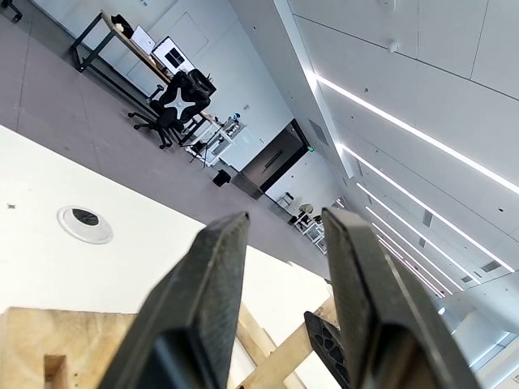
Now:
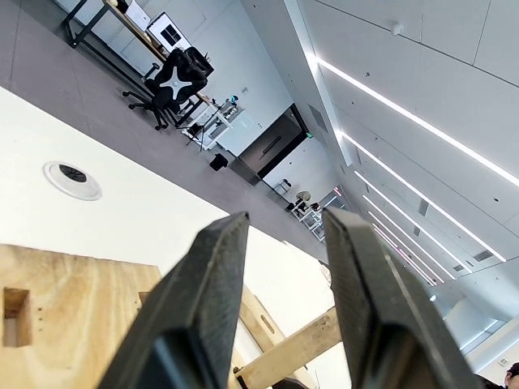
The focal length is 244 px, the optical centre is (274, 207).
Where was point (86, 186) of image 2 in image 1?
[98, 229]
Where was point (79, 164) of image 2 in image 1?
[91, 206]
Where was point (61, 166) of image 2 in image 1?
[74, 210]
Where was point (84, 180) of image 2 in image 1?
[96, 222]
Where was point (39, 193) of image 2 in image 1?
[54, 242]
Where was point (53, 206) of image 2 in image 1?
[67, 254]
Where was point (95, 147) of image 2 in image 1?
[106, 185]
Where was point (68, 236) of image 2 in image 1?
[82, 285]
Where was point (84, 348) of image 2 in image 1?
out of view
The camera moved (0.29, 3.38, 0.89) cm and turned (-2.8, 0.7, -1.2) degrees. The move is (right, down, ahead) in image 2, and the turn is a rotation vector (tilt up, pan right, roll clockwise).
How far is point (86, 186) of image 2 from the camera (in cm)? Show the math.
Same point in image 1: (98, 229)
Lens distortion: small
Corrected for the turn = (98, 229) rotated by (2.8, -0.7, 1.2) degrees = (94, 213)
Shift in y = 213 − 186 = 27 px
Pixels from centre = 213 − 207 = 6 px
Depth = (focal length × move down − pixels from centre × move ahead) ÷ shift = (244 × 3.38 − 6 × 0.89) ÷ 27 = (824.72 − 5.34) ÷ 27 = 819.38 ÷ 27 = 30.3 cm
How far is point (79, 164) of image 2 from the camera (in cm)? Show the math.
Same point in image 1: (91, 206)
Lens distortion: small
Corrected for the turn = (91, 206) rotated by (2.8, -0.7, 1.2) degrees = (86, 190)
Shift in y = 190 − 164 = 26 px
Pixels from centre = 190 − 207 = -17 px
Depth = (focal length × move down − pixels from centre × move ahead) ÷ shift = (244 × 3.38 − (-17) × 0.89) ÷ 26 = (824.72 − (-15.13)) ÷ 26 = 839.85 ÷ 26 = 32.3 cm
